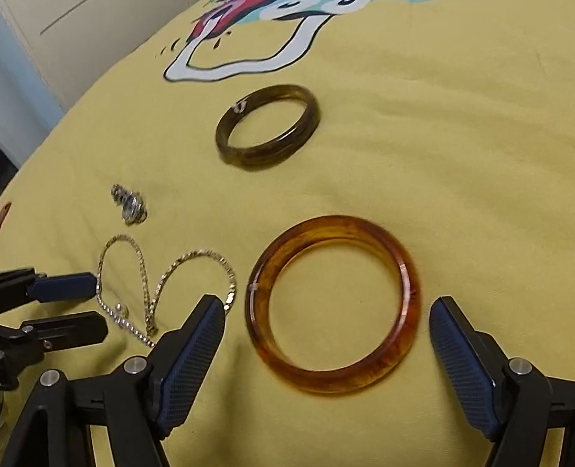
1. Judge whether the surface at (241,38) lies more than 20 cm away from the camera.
yep
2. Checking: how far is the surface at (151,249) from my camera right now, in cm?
19.6
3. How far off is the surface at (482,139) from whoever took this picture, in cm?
14.0
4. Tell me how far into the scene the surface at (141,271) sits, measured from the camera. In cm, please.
19.1
